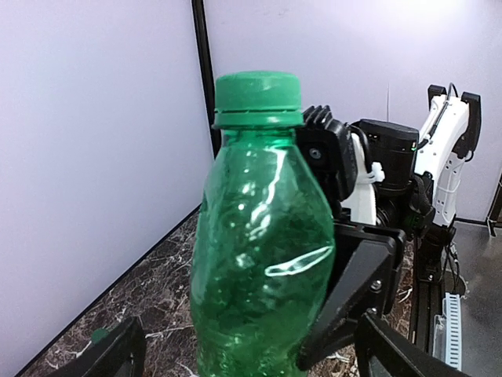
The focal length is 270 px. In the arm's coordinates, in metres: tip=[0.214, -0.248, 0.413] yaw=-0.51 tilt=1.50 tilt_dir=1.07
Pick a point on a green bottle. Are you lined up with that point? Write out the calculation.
Green bottle: pixel (263, 254)
Where the gripper would land if lowered straight down: (250, 332)
Error right in the picture ≈ 0.007 m
Error up in the picture ≈ 0.005 m
Picture right, in the arm's axes = (cos(yaw), sin(yaw)) = (cos(-0.51), sin(-0.51)) = (0.873, -0.488)
Picture up, in the arm's axes = (-sin(yaw), cos(yaw)) = (0.488, 0.873)
Move = error right × picture right + error up × picture up = 0.007 × (0.873, -0.488) + 0.005 × (0.488, 0.873) = (0.009, 0.001) m
Target = tip + move = (0.214, -0.248) + (0.009, 0.001) = (0.223, -0.247) m
Distance to move = √(0.009² + 0.001²) = 0.009 m
Lined up (within 0.02 m)? 0.009 < 0.02, so yes
